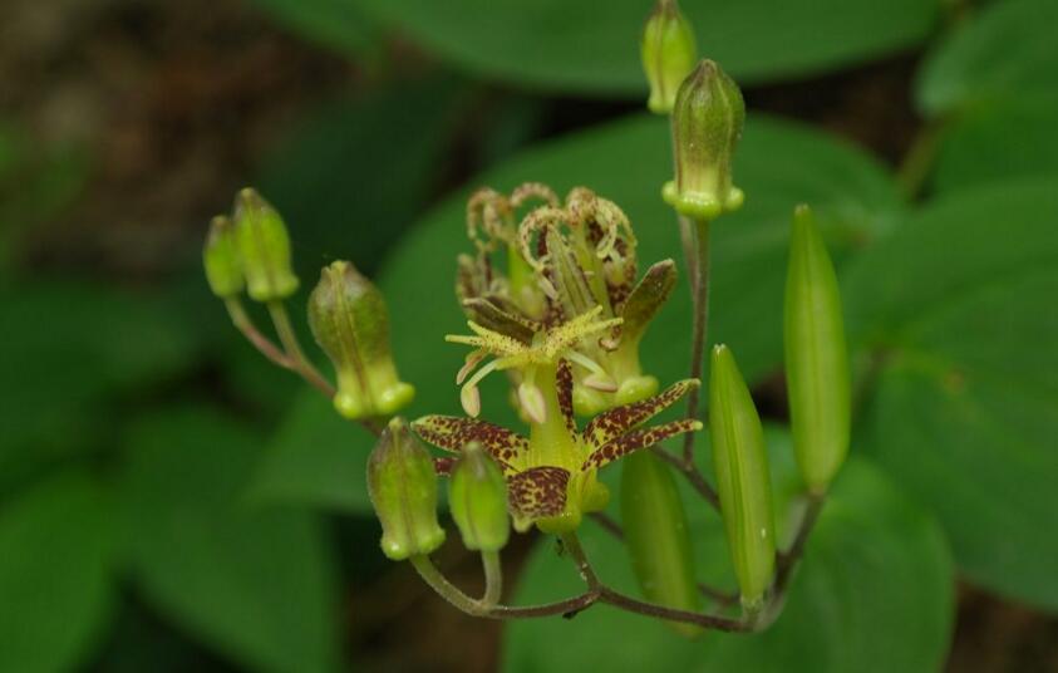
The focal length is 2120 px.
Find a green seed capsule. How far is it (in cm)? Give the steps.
Location: (815, 357)
Edge pixels: (807, 206), (825, 490)
Apparent span = √((825 − 807)² + (490 − 206)²) = 285 px
Actual span ≈ 3.0 cm
Depth = focal length × actual span / apparent span = 2120 × 3.0 / 285 = 22.3 cm
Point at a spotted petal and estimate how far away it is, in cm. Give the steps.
Location: (638, 441)
Edge pixels: (581, 465), (699, 421)
Apparent span = √((699 − 581)² + (465 − 421)²) = 126 px
Actual span ≈ 1.2 cm
Depth = focal length × actual span / apparent span = 2120 × 1.2 / 126 = 20.2 cm
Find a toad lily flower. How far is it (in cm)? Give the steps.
Location: (557, 448)
Edge pixels: (437, 466), (700, 426)
Apparent span = √((700 − 437)² + (466 − 426)²) = 266 px
Actual span ≈ 2.7 cm
Depth = focal length × actual span / apparent span = 2120 × 2.7 / 266 = 21.5 cm
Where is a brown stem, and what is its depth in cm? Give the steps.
Location: (698, 328)
Edge pixels: (690, 466), (705, 220)
Apparent span = √((705 − 690)² + (466 − 220)²) = 246 px
Actual span ≈ 2.6 cm
Depth = focal length × actual span / apparent span = 2120 × 2.6 / 246 = 22.4 cm
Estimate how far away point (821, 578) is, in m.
0.262
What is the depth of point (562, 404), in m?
0.217
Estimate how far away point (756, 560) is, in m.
0.219
